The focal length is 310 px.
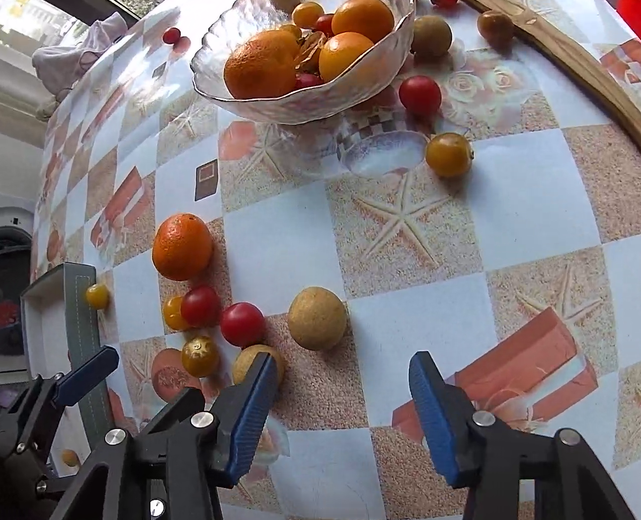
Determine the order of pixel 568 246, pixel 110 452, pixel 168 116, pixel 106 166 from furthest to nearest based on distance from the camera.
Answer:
pixel 106 166 > pixel 168 116 > pixel 568 246 > pixel 110 452

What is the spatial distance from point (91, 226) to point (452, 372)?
325 millimetres

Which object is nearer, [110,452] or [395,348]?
[110,452]

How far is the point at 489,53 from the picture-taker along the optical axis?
0.130 m

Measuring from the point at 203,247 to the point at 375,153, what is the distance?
103 millimetres

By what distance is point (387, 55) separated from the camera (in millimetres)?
111

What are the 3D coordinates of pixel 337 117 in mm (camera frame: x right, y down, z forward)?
(9, -79, 159)

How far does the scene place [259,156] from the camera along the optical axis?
0.572 ft

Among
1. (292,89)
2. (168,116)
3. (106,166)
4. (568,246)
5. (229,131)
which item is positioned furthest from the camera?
(106,166)

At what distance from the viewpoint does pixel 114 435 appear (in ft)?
0.205

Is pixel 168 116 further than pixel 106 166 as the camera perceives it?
No

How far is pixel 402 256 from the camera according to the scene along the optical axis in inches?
5.42

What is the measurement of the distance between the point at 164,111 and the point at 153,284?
14.8 cm

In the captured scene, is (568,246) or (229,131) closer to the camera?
(568,246)

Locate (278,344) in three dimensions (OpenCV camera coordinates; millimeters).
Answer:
(-22, 44, 156)

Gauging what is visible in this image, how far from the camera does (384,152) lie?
0.482 feet

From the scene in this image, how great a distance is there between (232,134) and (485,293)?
17.4cm

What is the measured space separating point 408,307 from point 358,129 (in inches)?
3.74

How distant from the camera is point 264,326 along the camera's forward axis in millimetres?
159

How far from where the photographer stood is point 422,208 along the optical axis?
13.7 cm

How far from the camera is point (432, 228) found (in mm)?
134

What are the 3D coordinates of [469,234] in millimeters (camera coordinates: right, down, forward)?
(66, -12, 127)

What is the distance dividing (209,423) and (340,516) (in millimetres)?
124
